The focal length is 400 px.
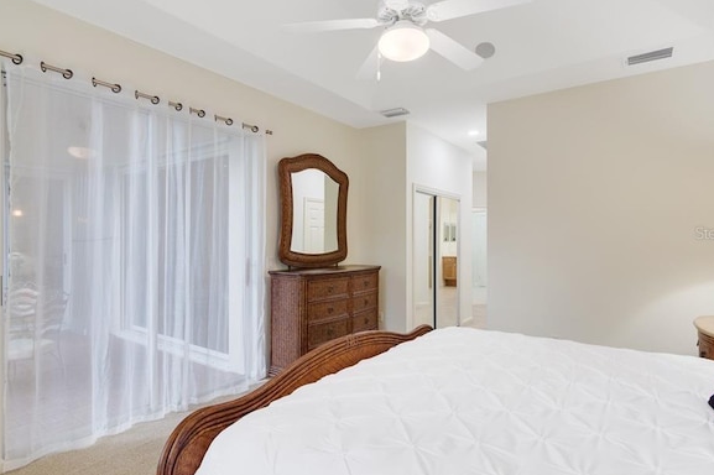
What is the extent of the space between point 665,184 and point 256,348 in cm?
350

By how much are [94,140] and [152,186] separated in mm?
416

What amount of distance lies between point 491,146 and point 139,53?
2.94m

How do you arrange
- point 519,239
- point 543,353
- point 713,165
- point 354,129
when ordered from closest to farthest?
point 543,353 → point 713,165 → point 519,239 → point 354,129

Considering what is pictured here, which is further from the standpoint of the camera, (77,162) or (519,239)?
(519,239)

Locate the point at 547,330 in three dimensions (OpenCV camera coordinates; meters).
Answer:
(1.66, 0.81, 3.40)

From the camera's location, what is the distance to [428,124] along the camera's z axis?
4493 millimetres

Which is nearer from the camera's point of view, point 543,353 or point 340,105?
point 543,353

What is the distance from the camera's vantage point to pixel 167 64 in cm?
289

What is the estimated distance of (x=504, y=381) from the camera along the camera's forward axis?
1.41m

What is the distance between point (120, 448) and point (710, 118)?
14.7 feet

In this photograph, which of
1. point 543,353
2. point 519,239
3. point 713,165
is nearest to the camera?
point 543,353

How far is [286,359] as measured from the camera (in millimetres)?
3451

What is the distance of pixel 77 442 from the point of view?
239cm

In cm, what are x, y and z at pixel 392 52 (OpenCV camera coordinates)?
(19, -95, 202)

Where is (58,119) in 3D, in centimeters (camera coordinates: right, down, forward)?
(-171, -68, 235)

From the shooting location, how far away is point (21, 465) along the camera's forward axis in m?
2.19

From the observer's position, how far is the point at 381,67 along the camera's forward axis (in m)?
3.69

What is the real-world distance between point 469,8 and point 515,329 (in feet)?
8.95

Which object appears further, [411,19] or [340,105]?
[340,105]

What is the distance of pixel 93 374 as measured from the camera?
2.48 metres

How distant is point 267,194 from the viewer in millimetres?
3632

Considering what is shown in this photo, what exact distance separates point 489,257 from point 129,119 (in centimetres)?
311
